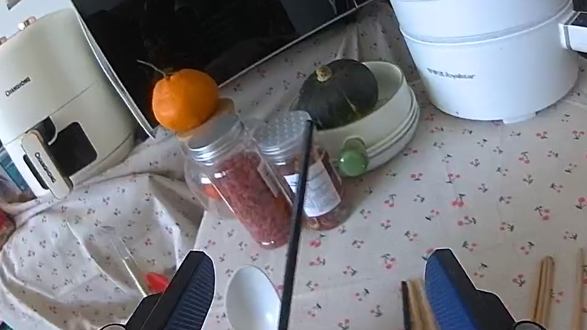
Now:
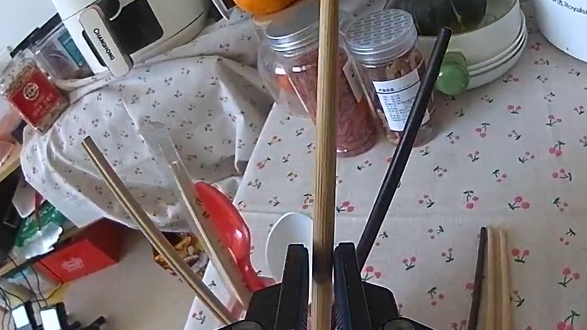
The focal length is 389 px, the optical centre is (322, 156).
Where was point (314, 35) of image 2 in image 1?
[230, 142]
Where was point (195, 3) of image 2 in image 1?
[123, 125]
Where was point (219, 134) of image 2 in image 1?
[159, 247]
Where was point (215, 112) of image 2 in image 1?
[153, 227]
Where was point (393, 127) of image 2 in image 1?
[310, 214]
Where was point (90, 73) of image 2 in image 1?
[33, 197]
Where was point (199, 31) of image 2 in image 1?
[129, 151]
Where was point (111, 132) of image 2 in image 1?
[58, 252]
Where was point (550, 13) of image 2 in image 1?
[436, 85]
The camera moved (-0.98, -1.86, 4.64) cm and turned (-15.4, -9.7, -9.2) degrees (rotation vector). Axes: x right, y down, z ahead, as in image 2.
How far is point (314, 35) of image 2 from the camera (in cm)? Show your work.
Match in image 1: (230, 142)
Lens distortion: small
Corrected for the turn = (230, 142) rotated by (15.4, 9.7, 9.2) degrees = (307, 26)
Disparity in y = 26 - 35 = -9 px, too small to triangulate
Depth by eye: about 29.5 cm
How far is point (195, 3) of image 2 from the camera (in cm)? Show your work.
Match in image 1: (123, 125)
Lens distortion: too large to triangulate
Depth by eye: about 56.7 cm
